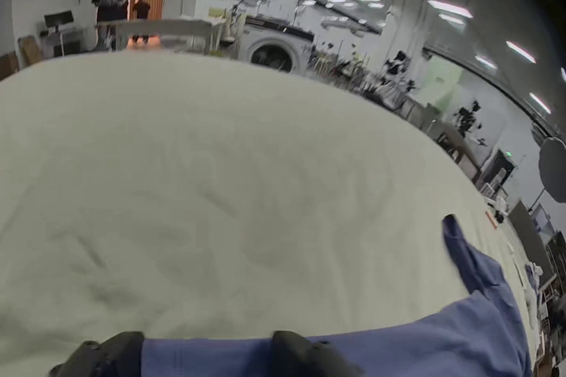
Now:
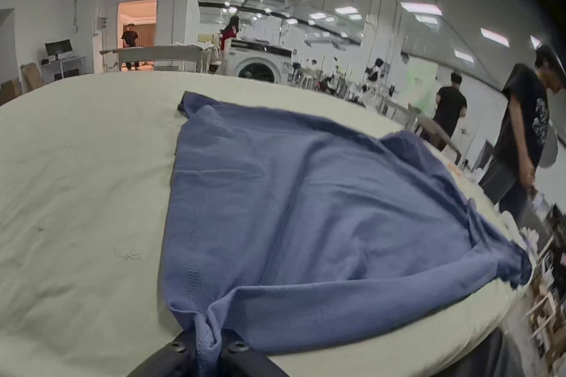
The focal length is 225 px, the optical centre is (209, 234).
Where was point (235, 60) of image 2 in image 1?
[249, 39]
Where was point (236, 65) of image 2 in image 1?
[250, 44]
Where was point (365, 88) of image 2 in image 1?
[383, 81]
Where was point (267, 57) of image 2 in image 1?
[285, 39]
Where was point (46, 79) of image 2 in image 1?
[45, 52]
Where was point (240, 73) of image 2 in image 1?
[254, 54]
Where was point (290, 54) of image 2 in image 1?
[311, 39]
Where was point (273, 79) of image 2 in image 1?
[290, 64]
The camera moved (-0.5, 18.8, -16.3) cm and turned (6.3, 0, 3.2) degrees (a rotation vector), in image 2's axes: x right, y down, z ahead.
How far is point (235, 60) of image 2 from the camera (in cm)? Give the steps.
Same point in image 1: (249, 39)
Lens distortion: too large to triangulate
Depth by eye: about 162.7 cm
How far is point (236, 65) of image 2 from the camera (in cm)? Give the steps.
Same point in image 1: (250, 44)
Lens distortion: too large to triangulate
Depth by eye: about 166.6 cm
